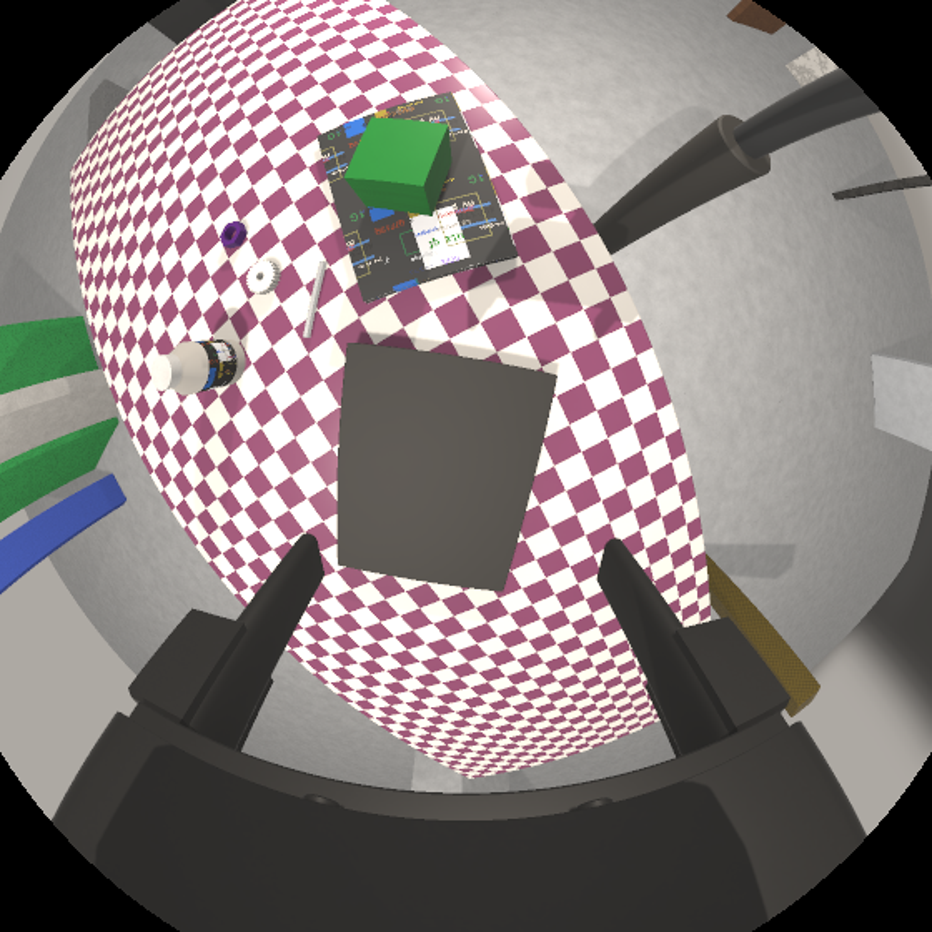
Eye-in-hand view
In the wrist view, the vertical jog that puts the tool tip in line with the driver bit is 0.122 meters up.
The bottle is located 0.279 meters from the end effector's fingertips.
Along where the gripper points, the separation between its tips and the block at (401, 165) is 0.143 meters.
The planar move that aligns the end effector with the block at (401, 165) is 0.043 meters left and 0.208 meters up.
The gap between the jaw tips and the box at (436, 463) is about 0.196 meters.
Relative to the gripper's fingertips, the book is positioned 0.041 meters left, 0.167 meters up and 0.205 meters forward.
